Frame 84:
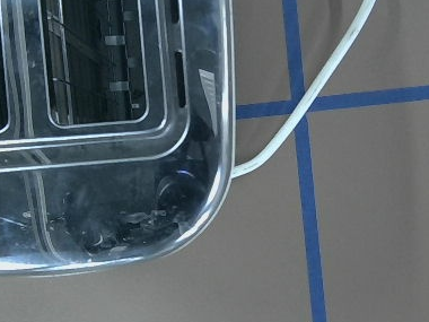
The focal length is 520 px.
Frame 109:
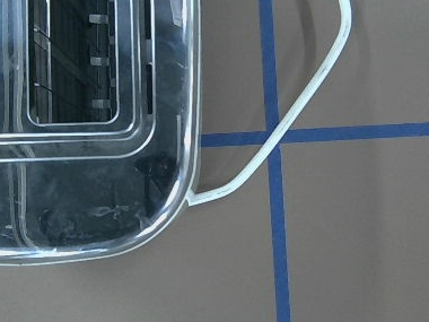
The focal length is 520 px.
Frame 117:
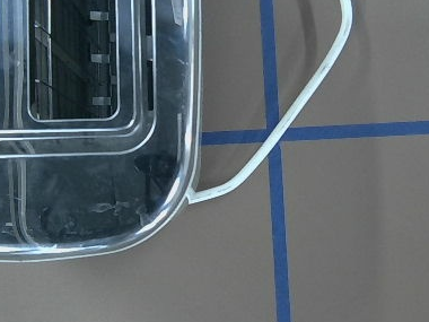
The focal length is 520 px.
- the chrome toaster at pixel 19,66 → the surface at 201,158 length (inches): 7.8
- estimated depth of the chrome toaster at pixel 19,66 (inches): 8.3
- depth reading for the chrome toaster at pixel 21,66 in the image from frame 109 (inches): 8.4
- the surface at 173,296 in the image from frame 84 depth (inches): 14.9
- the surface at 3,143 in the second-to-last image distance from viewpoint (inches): 8.2
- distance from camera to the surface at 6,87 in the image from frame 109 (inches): 8.3
